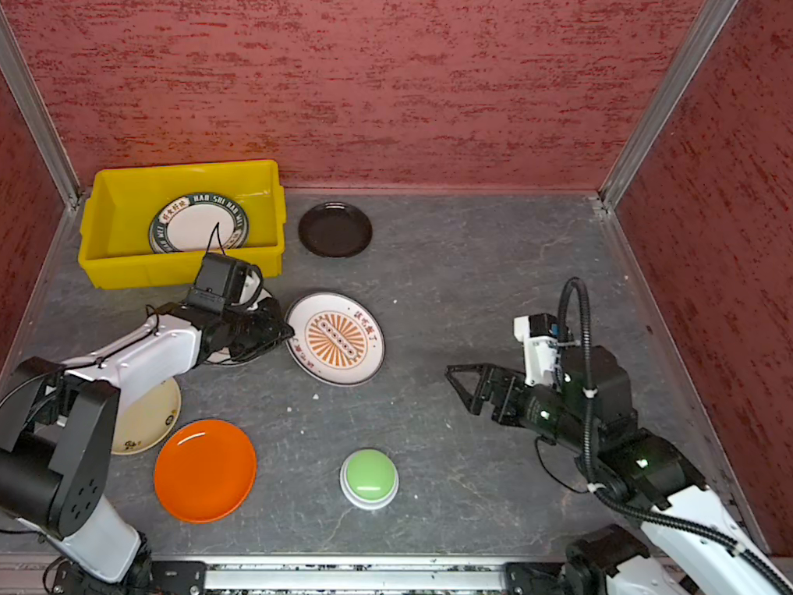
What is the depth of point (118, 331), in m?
1.018
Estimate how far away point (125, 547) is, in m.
0.636
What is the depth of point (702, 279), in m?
0.998
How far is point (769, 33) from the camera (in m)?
0.859
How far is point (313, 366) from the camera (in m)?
0.906
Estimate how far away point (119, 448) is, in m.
0.868
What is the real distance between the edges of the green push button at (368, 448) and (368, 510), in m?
0.086
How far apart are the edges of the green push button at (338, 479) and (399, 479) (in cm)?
9.1
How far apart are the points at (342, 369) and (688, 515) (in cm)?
51.0
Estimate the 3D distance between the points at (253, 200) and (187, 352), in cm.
60.2
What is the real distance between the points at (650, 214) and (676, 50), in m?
0.319
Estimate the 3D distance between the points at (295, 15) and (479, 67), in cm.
35.1
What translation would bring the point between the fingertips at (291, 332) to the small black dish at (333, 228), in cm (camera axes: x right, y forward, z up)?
7.6, 24.1, 17.9
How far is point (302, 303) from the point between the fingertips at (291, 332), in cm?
6.0
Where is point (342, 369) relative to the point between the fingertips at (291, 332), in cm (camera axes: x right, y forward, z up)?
8.5, 0.3, -6.1
